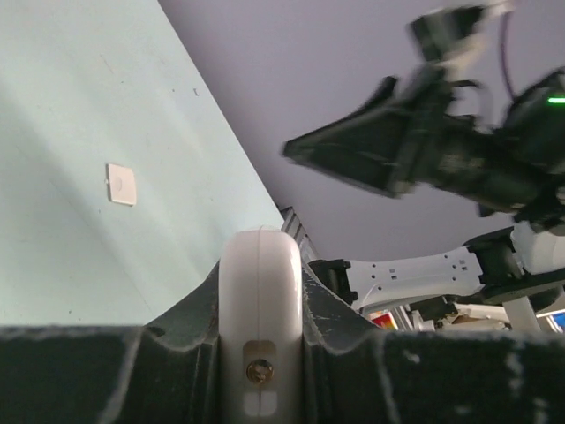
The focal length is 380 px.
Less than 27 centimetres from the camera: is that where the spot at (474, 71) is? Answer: no
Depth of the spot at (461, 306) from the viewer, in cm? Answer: roughly 136.4 centimetres
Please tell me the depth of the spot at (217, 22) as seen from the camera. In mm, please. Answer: roughly 733 millimetres
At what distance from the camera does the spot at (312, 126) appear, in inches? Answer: roughly 30.5 inches
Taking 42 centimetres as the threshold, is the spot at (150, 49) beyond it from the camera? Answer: yes
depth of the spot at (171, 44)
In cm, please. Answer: roughly 67.6 centimetres
